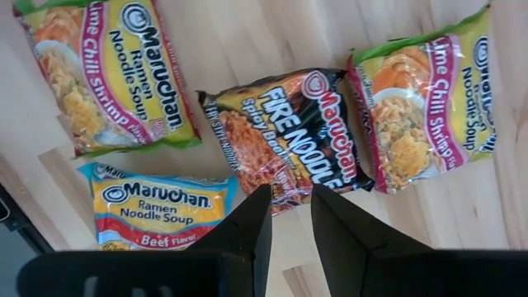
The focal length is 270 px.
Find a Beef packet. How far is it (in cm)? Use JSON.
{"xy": [277, 116], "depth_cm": 20.3}
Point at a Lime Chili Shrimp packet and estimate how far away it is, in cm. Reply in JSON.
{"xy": [421, 75], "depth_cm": 19.6}
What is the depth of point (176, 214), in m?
0.251
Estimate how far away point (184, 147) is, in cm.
24.3
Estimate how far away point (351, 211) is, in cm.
7.9
